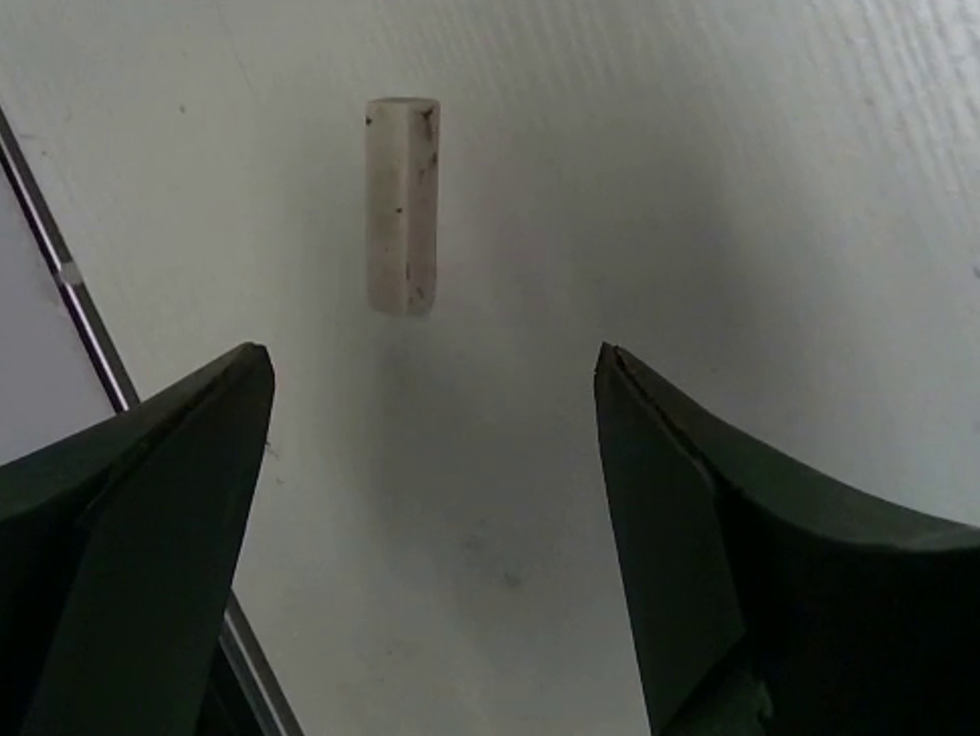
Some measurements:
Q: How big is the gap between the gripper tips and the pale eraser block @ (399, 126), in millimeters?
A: about 68 millimeters
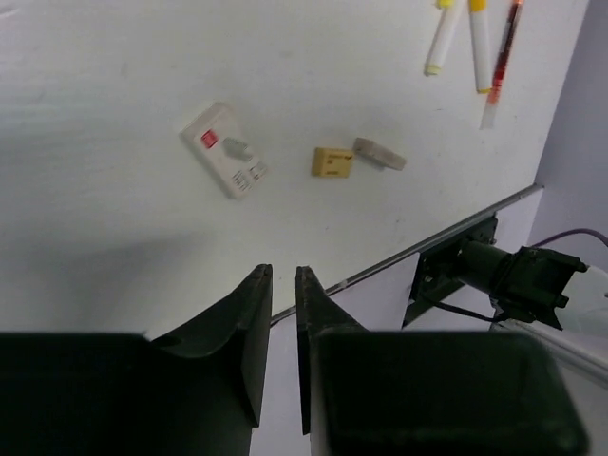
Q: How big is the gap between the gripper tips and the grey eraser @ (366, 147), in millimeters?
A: about 190 millimeters
